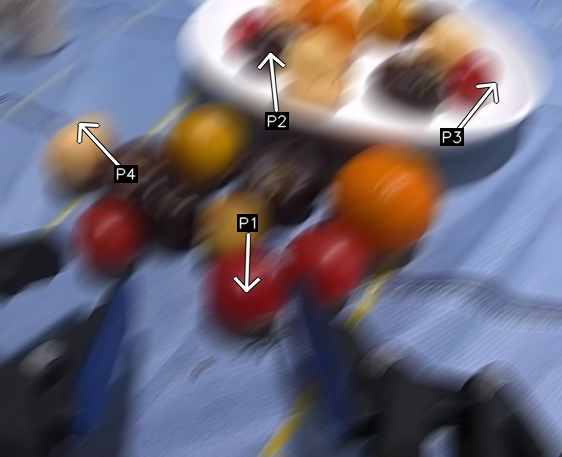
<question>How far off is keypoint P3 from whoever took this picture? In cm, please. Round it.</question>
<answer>23 cm</answer>
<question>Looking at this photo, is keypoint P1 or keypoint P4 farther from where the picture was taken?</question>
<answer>keypoint P4</answer>
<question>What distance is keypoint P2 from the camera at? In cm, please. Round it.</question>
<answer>23 cm</answer>
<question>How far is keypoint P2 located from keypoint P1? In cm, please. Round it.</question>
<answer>16 cm</answer>
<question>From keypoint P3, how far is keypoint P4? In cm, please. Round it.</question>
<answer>27 cm</answer>
